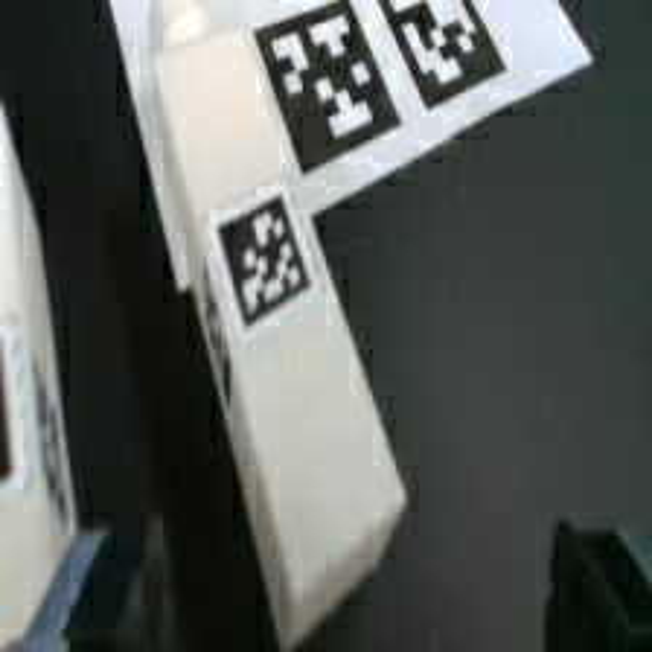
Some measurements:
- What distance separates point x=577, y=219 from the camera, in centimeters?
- 19.5 centimeters
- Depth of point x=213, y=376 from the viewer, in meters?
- 0.145 meters
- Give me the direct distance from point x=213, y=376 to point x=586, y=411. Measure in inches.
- 5.1 inches
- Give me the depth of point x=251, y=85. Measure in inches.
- 5.7 inches
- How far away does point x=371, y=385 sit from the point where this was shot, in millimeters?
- 154 millimeters
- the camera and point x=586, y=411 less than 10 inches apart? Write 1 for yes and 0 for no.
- 1
